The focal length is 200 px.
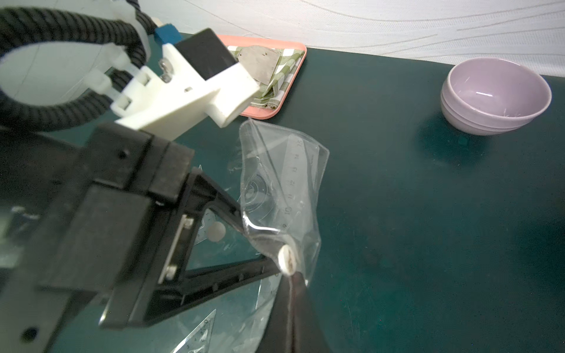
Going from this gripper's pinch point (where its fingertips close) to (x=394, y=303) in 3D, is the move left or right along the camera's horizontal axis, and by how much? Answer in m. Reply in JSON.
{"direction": "right", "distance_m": 0.119}

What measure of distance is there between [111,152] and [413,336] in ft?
0.967

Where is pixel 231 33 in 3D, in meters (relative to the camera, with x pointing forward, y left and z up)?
(0.549, 0.160, 0.359)

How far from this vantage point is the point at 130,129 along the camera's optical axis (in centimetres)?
8.1

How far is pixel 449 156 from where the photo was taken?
30.3 cm

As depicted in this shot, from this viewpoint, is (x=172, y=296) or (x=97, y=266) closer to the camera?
(x=97, y=266)

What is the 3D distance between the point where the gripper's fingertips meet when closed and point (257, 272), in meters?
0.049

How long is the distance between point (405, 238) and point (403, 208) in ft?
0.125

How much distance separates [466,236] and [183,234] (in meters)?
0.317

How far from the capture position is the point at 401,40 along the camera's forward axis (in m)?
0.411

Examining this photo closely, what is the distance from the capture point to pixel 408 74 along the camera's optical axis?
39.7 centimetres

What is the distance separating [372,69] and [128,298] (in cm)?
48.2

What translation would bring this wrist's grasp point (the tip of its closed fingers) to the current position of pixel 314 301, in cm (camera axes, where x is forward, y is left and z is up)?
(14.0, -3.0, -9.2)

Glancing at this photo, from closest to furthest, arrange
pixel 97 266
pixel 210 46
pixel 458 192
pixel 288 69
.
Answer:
pixel 97 266 < pixel 210 46 < pixel 458 192 < pixel 288 69

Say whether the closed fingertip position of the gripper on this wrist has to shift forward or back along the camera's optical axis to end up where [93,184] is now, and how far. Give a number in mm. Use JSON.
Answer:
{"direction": "back", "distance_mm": 22}

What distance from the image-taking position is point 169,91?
0.114 metres

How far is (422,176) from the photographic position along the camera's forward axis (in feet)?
0.960

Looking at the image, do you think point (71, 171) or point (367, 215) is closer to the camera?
point (71, 171)

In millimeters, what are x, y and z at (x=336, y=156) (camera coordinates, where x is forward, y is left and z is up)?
(327, -79, 24)

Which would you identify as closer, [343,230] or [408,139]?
[343,230]

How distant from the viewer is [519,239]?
240 millimetres

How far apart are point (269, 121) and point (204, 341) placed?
32.0cm

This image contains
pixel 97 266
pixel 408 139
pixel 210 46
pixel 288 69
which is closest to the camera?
pixel 97 266

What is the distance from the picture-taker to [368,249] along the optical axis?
0.837 ft

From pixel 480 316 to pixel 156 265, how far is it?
30.9 cm

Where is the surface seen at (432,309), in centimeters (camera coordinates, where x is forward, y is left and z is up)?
(21.9, -15.8, -14.2)

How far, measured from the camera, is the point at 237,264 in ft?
0.416
